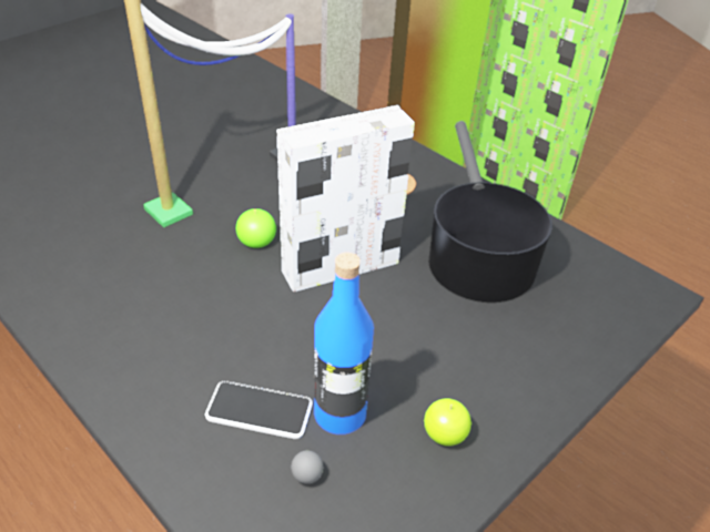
need distance the box at 343,193 to the ball at 306,467
Reply in plain English. The box at 343,193 and the ball at 306,467 sit about 0.43 metres from each other.
Estimate the distance between the camera and the box at 343,193. Reply in plain English. The distance from the camera to the box at 343,193 comes out to 1.12 metres.
Out of the pot at 488,229 and the phone at 260,409, which one is the farther away? Reply in plain English. Looking at the pot at 488,229 and the phone at 260,409, the one further back is the pot.
What depth would a depth sensor at the camera report for the ball at 306,467? Reply in plain English. The estimated depth of the ball at 306,467 from the camera is 0.92 metres.
depth from camera for the spot at pixel 332,429
Reply in plain English. The camera is separated from the spot at pixel 332,429 by 1.00 metres.
what's the gap in depth from the spot at pixel 503,225 to the spot at pixel 110,69
Reply in plain English. The additional distance from the camera to the spot at pixel 110,69, beyond the spot at pixel 503,225, is 0.47 metres.
Depth ordering question: the spot at pixel 375,229 in front of the spot at pixel 341,108 relative to the camera? Yep
